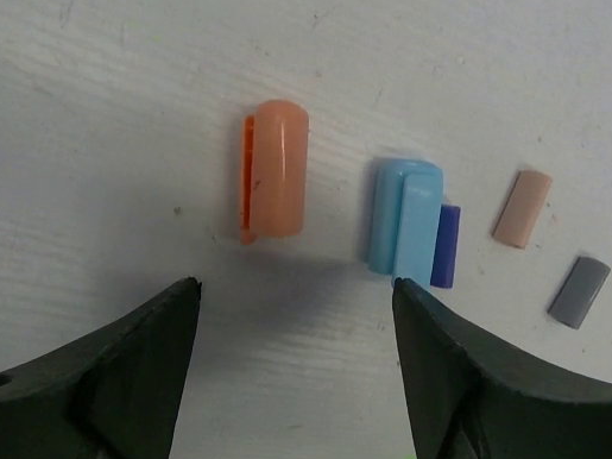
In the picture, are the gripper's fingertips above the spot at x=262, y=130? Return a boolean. False.
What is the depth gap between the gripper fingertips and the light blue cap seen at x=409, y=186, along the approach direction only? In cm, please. 2.7 cm.
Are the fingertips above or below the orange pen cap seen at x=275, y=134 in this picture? Below.
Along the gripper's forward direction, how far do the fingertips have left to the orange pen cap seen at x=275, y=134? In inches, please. 1.0 in.
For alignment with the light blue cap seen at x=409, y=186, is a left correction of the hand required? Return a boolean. False
